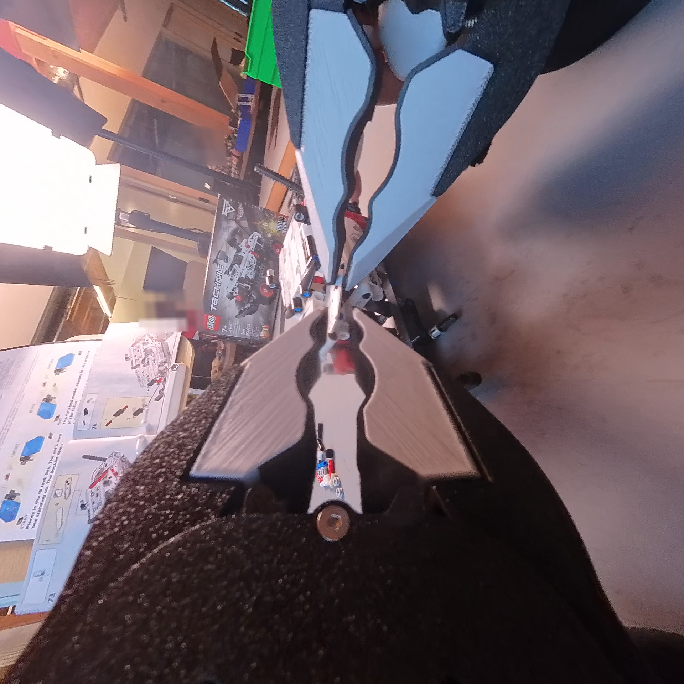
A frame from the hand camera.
**Question:** the depth at the spot at pixel (668, 194)? No need to be exact. Reply in plain English.
**Answer:** The distance between the lens and the spot at pixel (668, 194) is 4 in.

**Question:** I'd like to know which is nearer the camera: the spot at pixel (481, 351) or the spot at pixel (174, 675). Reply in plain English.
**Answer:** Of the two, the spot at pixel (481, 351) and the spot at pixel (174, 675), the one nearest the camera is the spot at pixel (174, 675).

**Question:** How far is the spot at pixel (73, 487) from me, looking through this camera? No need to be exact. Reply in plain English.
**Answer:** The spot at pixel (73, 487) has a depth from the camera of 15 in.

**Question:** Estimate depth: the spot at pixel (343, 237). No need to be exact. Reply in plain English.
**Answer:** From the lens, the spot at pixel (343, 237) is about 6 in away.

**Question:** What's the distance between the spot at pixel (174, 675) and the spot at pixel (668, 194)? No need to be exact. Reply in plain English.
**Answer:** Between the spot at pixel (174, 675) and the spot at pixel (668, 194), the distance is 7 in.

**Question:** Need to know if the spot at pixel (648, 227) is further from the camera than the spot at pixel (543, 300). Answer yes or no.
**Answer:** No

